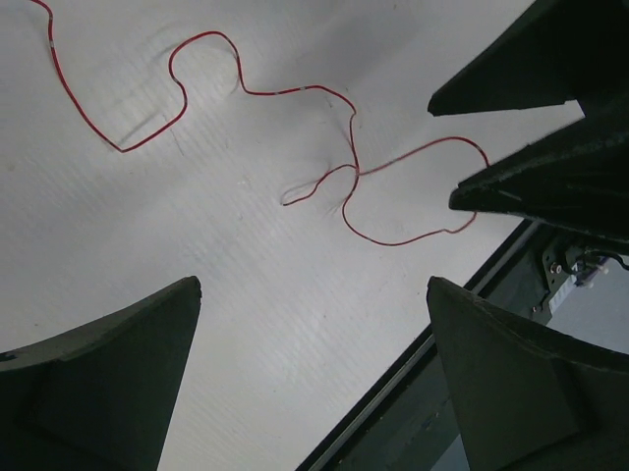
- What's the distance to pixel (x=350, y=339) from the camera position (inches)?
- 12.7 inches or so.
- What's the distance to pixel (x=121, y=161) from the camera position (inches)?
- 7.9 inches or so.
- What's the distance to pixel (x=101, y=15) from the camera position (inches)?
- 7.1 inches or so.
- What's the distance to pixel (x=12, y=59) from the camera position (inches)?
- 6.6 inches or so.
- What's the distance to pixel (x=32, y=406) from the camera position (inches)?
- 2.4 inches or so.
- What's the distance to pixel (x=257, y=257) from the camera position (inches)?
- 10.2 inches or so.
